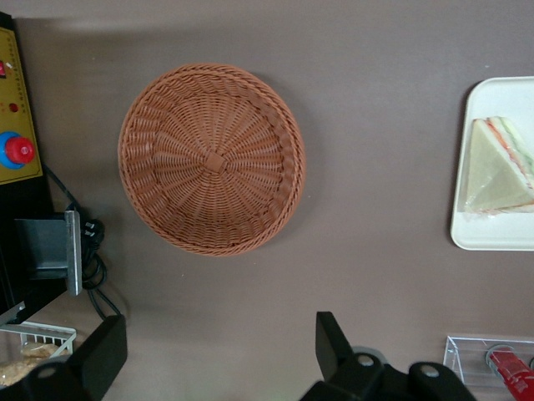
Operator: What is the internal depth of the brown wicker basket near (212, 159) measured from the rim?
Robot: Approximately 0.044 metres
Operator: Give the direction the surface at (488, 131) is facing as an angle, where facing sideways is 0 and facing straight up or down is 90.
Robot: Approximately 84°
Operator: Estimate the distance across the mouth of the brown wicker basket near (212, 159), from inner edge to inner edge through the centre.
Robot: Approximately 0.275 metres
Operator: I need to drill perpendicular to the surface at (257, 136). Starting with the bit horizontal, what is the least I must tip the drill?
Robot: Approximately 89°
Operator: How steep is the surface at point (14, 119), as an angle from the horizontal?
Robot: Approximately 88°
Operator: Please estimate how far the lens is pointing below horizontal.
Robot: Approximately 74°
